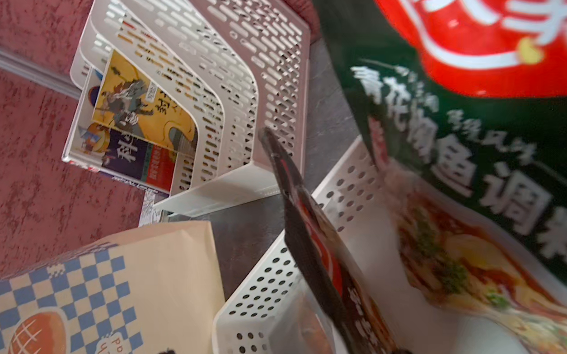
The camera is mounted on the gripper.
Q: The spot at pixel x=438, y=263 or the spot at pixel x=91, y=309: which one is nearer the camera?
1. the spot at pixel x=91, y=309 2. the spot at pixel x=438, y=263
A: 2. the spot at pixel x=438, y=263
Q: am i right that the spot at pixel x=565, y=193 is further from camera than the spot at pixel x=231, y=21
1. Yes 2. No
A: 2. No
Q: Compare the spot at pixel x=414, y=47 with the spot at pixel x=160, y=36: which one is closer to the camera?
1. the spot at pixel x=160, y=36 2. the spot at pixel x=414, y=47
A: 2. the spot at pixel x=414, y=47
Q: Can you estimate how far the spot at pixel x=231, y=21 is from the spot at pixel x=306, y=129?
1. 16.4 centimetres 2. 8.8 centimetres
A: 1. 16.4 centimetres
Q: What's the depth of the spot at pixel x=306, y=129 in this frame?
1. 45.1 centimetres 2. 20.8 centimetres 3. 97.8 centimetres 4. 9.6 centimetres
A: 1. 45.1 centimetres
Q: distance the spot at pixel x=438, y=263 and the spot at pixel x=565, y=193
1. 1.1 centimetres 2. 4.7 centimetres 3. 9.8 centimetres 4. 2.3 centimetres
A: 3. 9.8 centimetres
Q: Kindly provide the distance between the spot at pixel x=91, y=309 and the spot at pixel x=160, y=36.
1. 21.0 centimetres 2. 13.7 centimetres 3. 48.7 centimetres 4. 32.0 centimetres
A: 4. 32.0 centimetres
